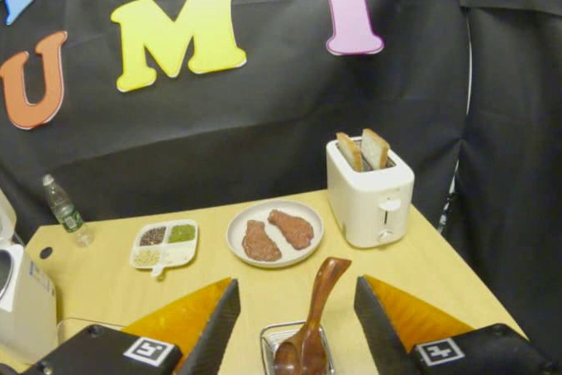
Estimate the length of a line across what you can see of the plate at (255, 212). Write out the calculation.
Physical span ≈ 20.3 cm
Opposite edges: (226, 233), (322, 233)
Span in the image = 322 - 226 = 96 px
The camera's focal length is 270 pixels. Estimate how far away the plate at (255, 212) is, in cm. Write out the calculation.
Depth = focal length × physical span / span in the image = 270 × 20.3 / 96 = 57.1 cm
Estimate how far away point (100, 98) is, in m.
0.559
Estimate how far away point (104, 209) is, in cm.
67.8
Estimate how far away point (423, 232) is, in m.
0.519
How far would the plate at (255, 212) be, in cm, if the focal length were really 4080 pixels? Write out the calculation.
Depth = focal length × physical span / span in the image = 4080 × 20.3 / 96 = 862.8 cm
